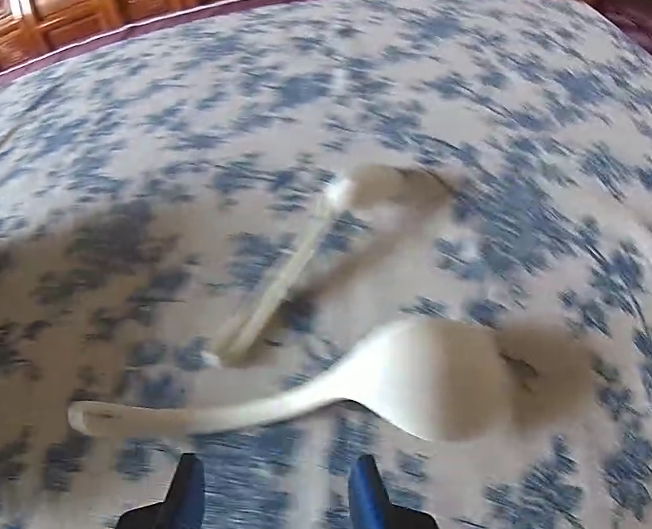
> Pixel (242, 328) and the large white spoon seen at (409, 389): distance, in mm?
Straight line: 85 millimetres.
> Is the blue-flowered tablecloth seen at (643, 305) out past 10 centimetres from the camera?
Yep
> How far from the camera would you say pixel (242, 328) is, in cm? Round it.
It's roughly 22 centimetres from the lens.
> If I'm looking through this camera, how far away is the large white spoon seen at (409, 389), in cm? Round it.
The camera is 16 centimetres from the large white spoon seen at (409, 389).
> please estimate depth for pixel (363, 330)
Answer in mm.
It's 209 millimetres away.
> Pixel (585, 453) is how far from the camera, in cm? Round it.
Around 16 centimetres.
